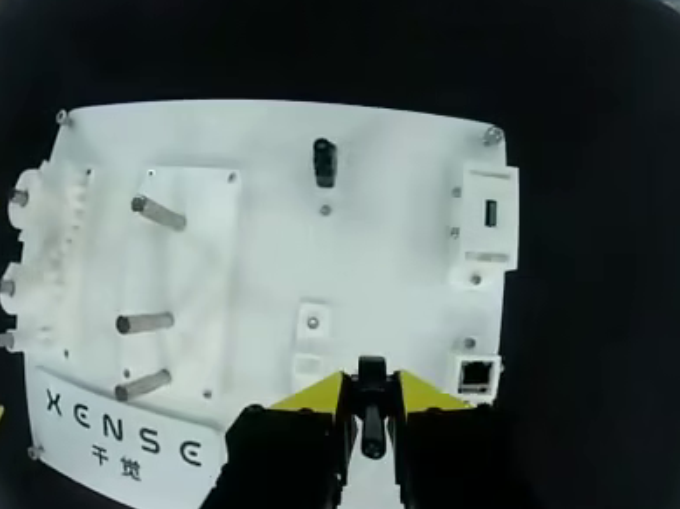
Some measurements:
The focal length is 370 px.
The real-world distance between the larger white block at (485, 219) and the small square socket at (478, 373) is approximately 70 millimeters.
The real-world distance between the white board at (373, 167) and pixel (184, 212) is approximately 100 millimeters.
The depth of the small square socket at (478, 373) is 152 millimeters.
